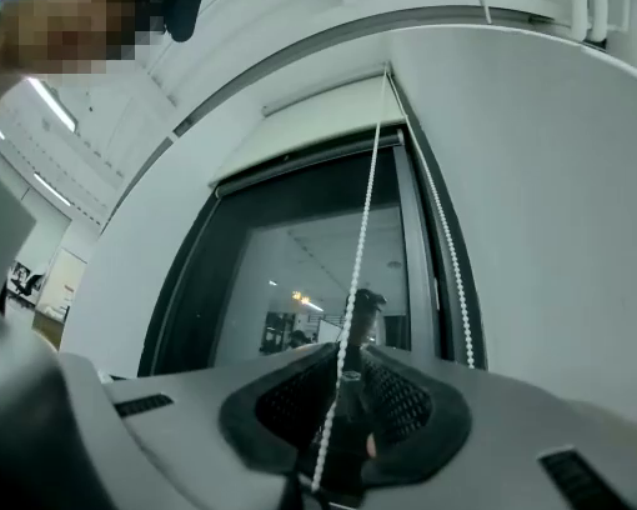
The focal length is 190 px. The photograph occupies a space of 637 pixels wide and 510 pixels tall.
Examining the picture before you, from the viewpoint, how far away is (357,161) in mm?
467

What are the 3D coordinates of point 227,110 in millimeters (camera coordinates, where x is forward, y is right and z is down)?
(787, -486, -728)

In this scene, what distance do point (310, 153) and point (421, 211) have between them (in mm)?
389

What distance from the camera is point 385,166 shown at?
411 millimetres

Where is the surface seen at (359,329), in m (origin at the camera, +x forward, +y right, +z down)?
(0.271, 0.059, 0.113)

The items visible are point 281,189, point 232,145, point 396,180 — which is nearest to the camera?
point 396,180

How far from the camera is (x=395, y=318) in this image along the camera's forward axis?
0.820 ft

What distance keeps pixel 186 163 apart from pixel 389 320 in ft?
2.81

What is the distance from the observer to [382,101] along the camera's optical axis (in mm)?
510

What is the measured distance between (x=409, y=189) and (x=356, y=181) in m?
0.14

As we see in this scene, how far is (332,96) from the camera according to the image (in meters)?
0.73

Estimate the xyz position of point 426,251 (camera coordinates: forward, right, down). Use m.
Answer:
(0.261, 0.165, -0.004)

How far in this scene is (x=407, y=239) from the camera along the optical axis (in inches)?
11.17

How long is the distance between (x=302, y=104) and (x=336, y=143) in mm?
594

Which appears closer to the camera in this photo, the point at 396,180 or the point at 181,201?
the point at 396,180

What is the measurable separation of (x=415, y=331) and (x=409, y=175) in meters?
0.31

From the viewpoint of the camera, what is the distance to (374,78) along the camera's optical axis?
715 mm

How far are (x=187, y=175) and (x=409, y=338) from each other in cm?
85.9

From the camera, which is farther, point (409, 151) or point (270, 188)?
point (270, 188)

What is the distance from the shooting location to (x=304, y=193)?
19.75 inches

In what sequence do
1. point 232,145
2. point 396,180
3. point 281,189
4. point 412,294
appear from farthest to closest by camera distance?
1. point 232,145
2. point 281,189
3. point 396,180
4. point 412,294

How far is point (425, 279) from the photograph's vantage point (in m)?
0.24
